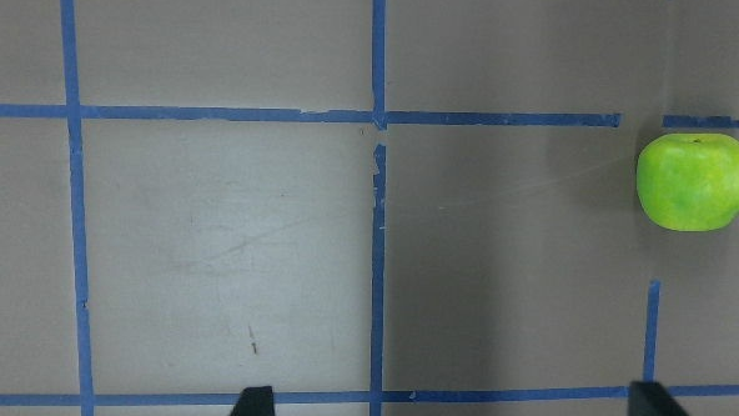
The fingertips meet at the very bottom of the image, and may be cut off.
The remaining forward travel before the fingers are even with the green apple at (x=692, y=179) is 10.4 in.
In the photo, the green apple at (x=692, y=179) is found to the right of the gripper.
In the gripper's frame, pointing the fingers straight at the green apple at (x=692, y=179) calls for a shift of 7.6 in to the right and 1.4 in up.
